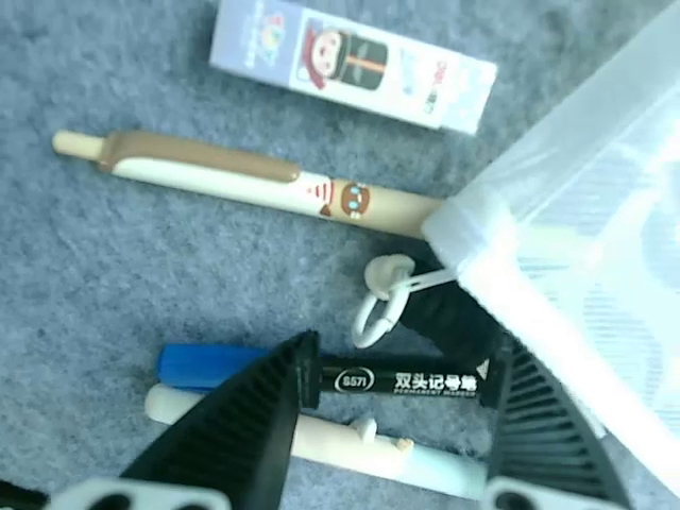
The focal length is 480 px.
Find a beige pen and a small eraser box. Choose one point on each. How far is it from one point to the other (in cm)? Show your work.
Beige pen: pixel (245, 175), depth ~ 11.9 cm
Small eraser box: pixel (351, 64), depth ~ 10.2 cm
Offset in the image plane ~ 3.4 cm
Depth offset = 11.9 - 10.2 = 1.7 cm
Total distance = sqrt(offset in the image plane**2 + depth offset**2) = sqrt(3.4**2 + 1.7**2) = 3.8 cm
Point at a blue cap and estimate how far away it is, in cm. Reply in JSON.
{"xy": [200, 366], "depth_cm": 13.4}
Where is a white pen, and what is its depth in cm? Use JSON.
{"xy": [320, 440], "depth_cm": 14.7}
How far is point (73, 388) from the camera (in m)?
0.147
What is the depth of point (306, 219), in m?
0.131
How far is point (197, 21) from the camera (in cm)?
11.4
